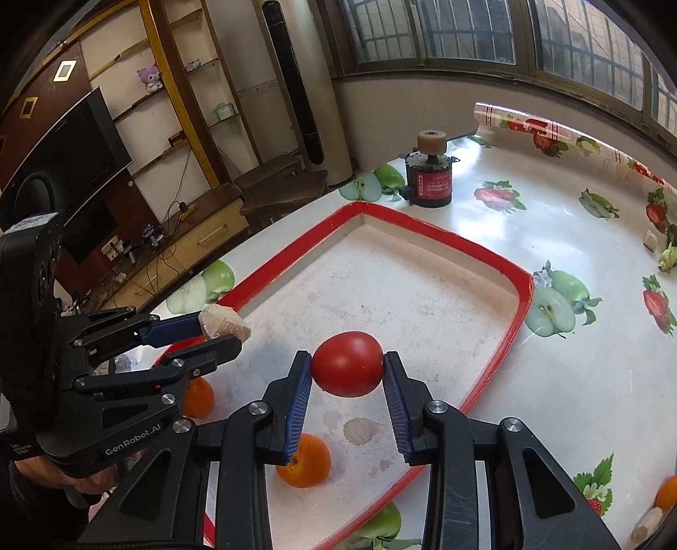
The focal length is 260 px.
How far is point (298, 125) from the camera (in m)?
1.547
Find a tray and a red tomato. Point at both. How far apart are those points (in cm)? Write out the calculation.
Tray: pixel (436, 296), depth ≈ 21.1 cm
Red tomato: pixel (346, 365), depth ≈ 10.6 cm
Offset in the image plane ≈ 8.0 cm
Depth offset = 21.1 − 10.6 = 10.5 cm
Total distance = √(offset in the image plane² + depth offset²) = √(8.0² + 10.5²) = 13.2 cm
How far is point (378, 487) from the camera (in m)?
0.128
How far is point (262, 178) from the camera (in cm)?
128.4
